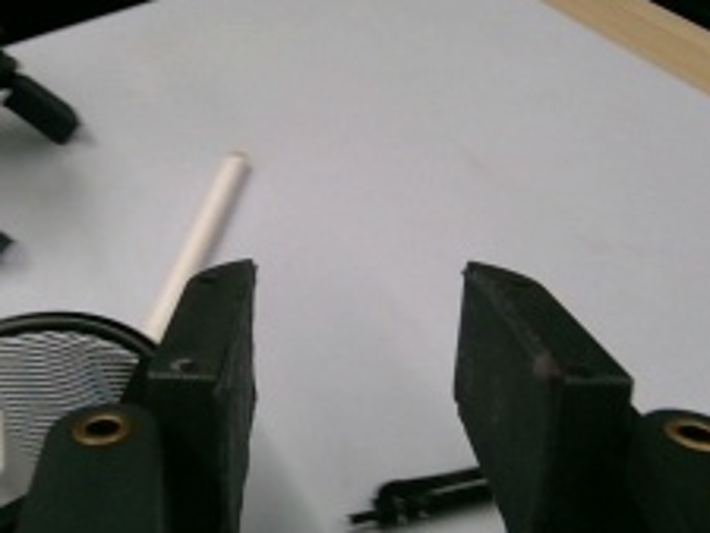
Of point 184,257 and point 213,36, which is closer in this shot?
point 184,257

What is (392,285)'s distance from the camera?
312mm

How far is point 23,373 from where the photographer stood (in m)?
0.18

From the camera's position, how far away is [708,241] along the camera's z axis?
0.34 metres

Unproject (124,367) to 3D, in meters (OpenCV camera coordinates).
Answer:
(-0.060, 0.026, 0.174)

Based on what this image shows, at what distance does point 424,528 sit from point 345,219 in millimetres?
152

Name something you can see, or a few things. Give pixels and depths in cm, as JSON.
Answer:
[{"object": "marker", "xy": [197, 244], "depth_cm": 31.1}, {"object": "pen", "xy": [427, 493], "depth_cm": 24.0}]

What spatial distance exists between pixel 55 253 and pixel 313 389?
0.15 meters

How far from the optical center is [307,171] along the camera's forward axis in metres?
0.36

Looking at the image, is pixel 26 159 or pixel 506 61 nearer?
pixel 26 159

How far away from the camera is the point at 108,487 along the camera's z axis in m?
0.06

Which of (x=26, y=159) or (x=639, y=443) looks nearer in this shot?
(x=639, y=443)

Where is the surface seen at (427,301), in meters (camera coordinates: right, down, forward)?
(0.031, 0.015, 0.306)

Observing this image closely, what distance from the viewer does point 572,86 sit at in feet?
1.36

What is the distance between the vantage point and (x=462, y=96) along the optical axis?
40.7cm

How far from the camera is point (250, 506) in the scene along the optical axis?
0.24m

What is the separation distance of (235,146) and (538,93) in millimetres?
179

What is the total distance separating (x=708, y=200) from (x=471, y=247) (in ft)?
0.40
